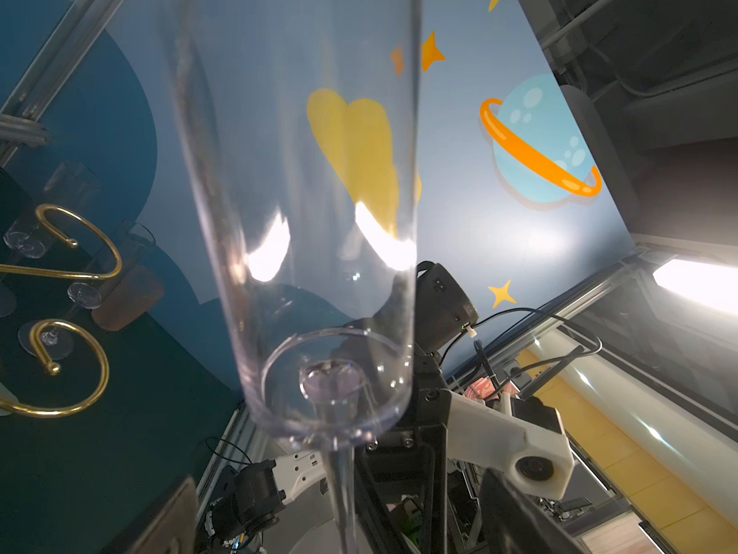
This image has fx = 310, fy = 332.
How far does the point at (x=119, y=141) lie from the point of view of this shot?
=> Its depth is about 24.4 in.
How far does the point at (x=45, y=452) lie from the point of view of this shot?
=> Its depth is about 13.6 in.
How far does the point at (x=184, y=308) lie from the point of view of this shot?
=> Its depth is about 28.0 in.
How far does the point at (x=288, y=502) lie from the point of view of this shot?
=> Its depth is about 17.6 in.
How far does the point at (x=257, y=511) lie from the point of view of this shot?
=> Its depth is about 17.0 in.
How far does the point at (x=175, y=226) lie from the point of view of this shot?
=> Its depth is about 26.3 in.
